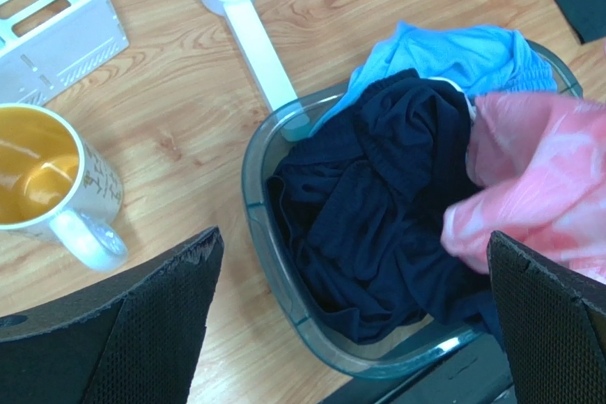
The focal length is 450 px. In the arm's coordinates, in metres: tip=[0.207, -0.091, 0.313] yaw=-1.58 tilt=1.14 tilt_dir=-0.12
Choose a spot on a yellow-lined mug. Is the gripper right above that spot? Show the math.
Yellow-lined mug: at (26, 182)
Going straight down, the gripper lands at: (291, 276)
Error right in the picture ≈ -0.225 m
Error up in the picture ≈ 0.077 m
Picture right, in the arm's axes = (cos(yaw), sin(yaw)) = (cos(-1.58), sin(-1.58)) = (-0.009, -1.000)
Picture up, in the arm's axes = (-sin(yaw), cos(yaw)) = (1.000, -0.009)
Move = error right * picture right + error up * picture up = -0.225 * (-0.009, -1.000) + 0.077 * (1.000, -0.009) = (0.079, 0.224) m
New position = tip + move = (0.207, -0.091) + (0.079, 0.224) = (0.286, 0.133) m
Distance to move = sqrt(0.079^2 + 0.224^2) = 0.238 m
Lined up (within 0.02 m)? 0.238 >= 0.02, so no
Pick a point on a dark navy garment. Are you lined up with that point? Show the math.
Dark navy garment: at (366, 182)
Going straight down, the gripper lands at: (291, 276)
Error right in the picture ≈ 0.064 m
Error up in the picture ≈ 0.084 m
Picture right, in the arm's axes = (cos(yaw), sin(yaw)) = (cos(-1.58), sin(-1.58)) = (-0.009, -1.000)
Picture up, in the arm's axes = (-sin(yaw), cos(yaw)) = (1.000, -0.009)
Move = error right * picture right + error up * picture up = 0.064 * (-0.009, -1.000) + 0.084 * (1.000, -0.009) = (0.083, -0.065) m
New position = tip + move = (0.207, -0.091) + (0.083, -0.065) = (0.290, -0.156) m
Distance to move = sqrt(0.083^2 + (-0.065)^2) = 0.105 m
Lined up (within 0.02 m)? 0.105 >= 0.02, so no
